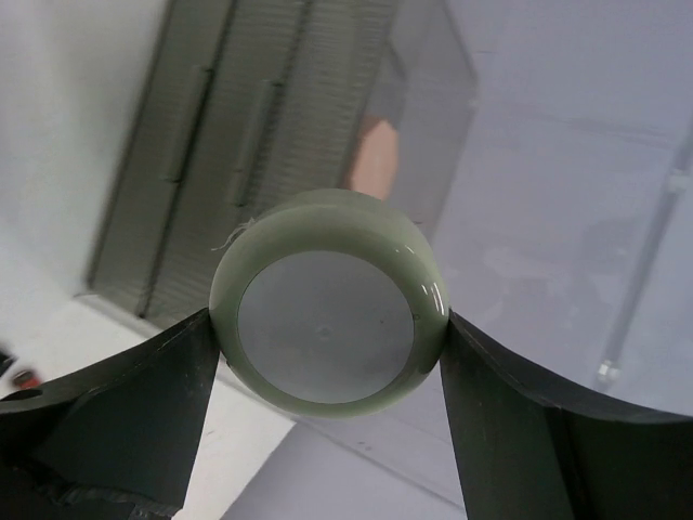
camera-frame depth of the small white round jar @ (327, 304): 12.3 cm
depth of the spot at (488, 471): 9.1 cm
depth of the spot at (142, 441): 8.7 cm
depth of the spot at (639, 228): 42.2 cm
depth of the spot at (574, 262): 47.1 cm
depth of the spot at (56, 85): 23.0 cm
